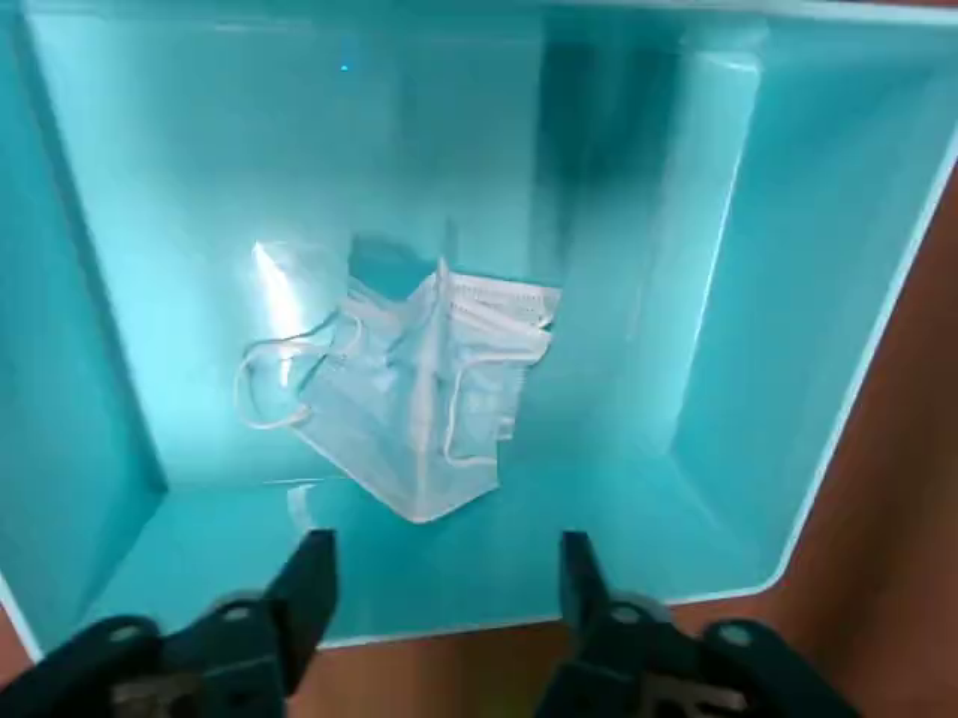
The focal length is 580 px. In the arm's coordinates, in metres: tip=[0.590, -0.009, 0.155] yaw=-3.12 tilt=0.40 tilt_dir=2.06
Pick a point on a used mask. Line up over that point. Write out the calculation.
Used mask: pixel (427, 380)
Going straight down, the gripper lands at: (416, 363)
Gap right in the image ≈ 0.004 m
Gap up in the image ≈ -0.007 m
Image right, in the arm's axes = (cos(yaw), sin(yaw)) = (cos(-3.12), sin(-3.12)) = (-1.000, -0.022)
Image up, in the arm's axes = (-sin(yaw), cos(yaw)) = (0.022, -1.000)
Move = gap right × image right + gap up × image up = 0.004 × (-1.000, -0.022) + (-0.007) × (0.022, -1.000) = (-0.004, 0.007) m
Goal = tip + move = (0.590, -0.009) + (-0.004, 0.007) = (0.586, -0.002) m
Length of the move = √((-0.004)² + 0.007²) = 0.008 m
Lined up before moving (within 0.02 m)? 0.008 < 0.02, so yes
